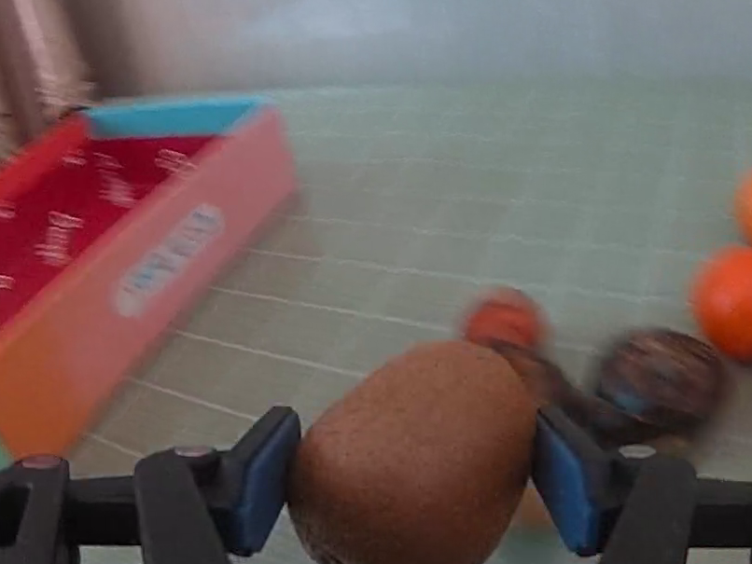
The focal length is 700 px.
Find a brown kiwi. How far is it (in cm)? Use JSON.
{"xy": [409, 479], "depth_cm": 10.7}
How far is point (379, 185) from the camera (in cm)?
39.7
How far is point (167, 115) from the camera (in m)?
0.418
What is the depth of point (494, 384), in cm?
12.3
